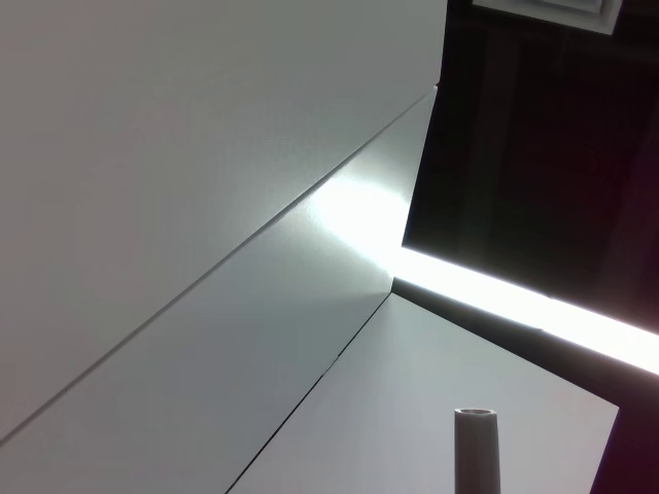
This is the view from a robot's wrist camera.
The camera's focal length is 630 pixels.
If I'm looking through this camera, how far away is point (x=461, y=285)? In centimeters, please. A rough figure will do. About 341 centimeters.
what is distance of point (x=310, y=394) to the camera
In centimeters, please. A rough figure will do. About 94 centimeters.
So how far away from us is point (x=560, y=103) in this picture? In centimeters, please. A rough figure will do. About 297 centimeters.
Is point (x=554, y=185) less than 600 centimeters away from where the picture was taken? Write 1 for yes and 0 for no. 1
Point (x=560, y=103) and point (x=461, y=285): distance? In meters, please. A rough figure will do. About 1.05 meters.
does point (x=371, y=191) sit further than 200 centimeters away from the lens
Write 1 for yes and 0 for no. 0
